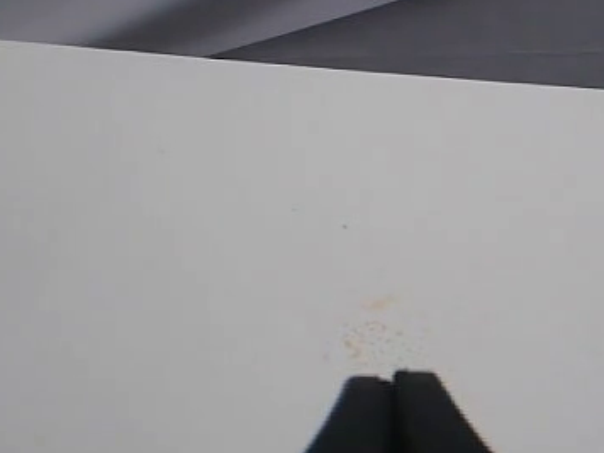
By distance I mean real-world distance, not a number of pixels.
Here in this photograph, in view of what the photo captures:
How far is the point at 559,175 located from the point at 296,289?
213mm

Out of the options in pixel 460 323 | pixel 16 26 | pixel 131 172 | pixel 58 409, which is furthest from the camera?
pixel 16 26

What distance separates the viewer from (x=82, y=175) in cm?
54.5

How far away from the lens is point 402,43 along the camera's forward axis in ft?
3.86

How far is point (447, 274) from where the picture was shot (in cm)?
45.0

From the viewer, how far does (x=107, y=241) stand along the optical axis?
48.1cm

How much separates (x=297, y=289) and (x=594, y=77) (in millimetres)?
871

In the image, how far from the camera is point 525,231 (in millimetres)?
485

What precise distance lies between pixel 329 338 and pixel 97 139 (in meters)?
0.26

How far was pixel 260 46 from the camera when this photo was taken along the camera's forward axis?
121.6 centimetres

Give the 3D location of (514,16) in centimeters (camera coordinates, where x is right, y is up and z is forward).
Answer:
(29.3, 29.0, 113.6)

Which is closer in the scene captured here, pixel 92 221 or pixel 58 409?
pixel 58 409

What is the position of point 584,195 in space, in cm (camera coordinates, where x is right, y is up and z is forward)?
(18.0, 2.0, 51.9)

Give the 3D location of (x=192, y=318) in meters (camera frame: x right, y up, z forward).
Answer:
(-0.054, -0.046, 0.421)

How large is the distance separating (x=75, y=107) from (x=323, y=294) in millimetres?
288

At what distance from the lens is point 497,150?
573 mm

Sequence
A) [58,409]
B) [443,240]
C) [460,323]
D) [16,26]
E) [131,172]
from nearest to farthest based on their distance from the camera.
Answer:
[58,409]
[460,323]
[443,240]
[131,172]
[16,26]

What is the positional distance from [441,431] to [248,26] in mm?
1122

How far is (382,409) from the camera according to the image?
10.1 centimetres

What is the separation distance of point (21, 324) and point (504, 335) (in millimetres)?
236

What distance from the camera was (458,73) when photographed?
3.908ft

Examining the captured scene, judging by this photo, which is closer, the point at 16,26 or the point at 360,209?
the point at 360,209

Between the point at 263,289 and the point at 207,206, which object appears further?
the point at 207,206
